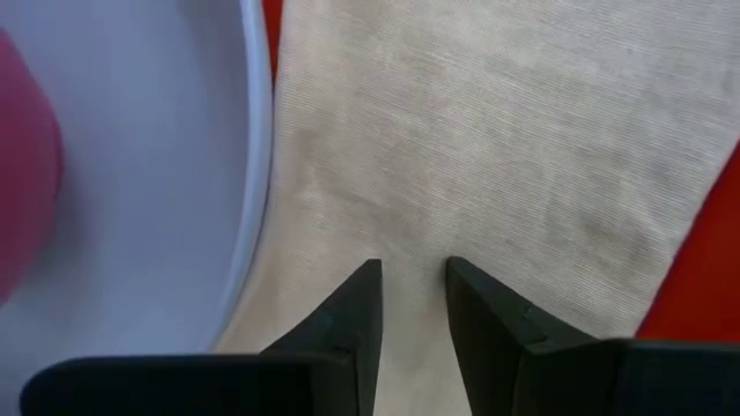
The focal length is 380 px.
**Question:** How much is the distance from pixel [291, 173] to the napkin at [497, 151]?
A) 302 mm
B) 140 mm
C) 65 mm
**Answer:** C

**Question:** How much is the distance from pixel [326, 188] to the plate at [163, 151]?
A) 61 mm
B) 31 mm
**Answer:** A

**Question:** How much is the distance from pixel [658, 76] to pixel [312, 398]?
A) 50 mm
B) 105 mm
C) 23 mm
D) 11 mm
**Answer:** B

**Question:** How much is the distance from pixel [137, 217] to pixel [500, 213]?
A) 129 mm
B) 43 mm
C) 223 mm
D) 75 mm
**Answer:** A

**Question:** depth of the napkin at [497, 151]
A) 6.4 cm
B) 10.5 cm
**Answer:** B

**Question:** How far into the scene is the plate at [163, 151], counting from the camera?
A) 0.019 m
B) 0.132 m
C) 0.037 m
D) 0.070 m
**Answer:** B

